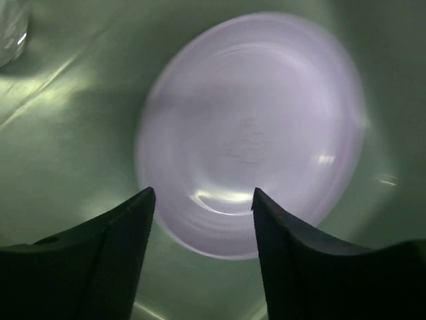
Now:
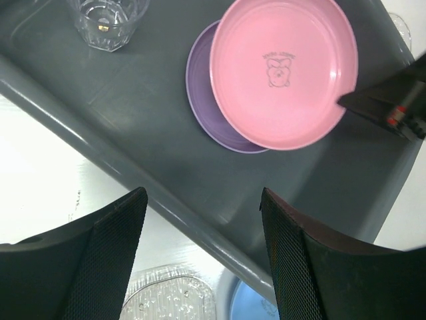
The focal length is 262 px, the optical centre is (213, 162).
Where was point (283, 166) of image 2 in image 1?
hidden
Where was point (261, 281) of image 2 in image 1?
out of view
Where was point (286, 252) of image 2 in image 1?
on the gripper
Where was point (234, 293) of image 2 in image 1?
out of view
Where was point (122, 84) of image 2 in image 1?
[15, 139]
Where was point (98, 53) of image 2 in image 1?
out of view
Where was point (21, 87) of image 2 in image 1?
out of view
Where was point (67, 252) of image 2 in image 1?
on the gripper
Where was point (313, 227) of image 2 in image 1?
on the gripper
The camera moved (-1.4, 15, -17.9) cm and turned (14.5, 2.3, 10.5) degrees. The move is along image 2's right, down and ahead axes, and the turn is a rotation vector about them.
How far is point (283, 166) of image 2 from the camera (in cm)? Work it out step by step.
In image 1: hidden, so can't triangulate
Depth by eye ≈ 44.0 cm
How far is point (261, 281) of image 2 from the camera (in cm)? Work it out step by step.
In image 1: out of view, so can't triangulate
Depth by eye ≈ 26.4 cm
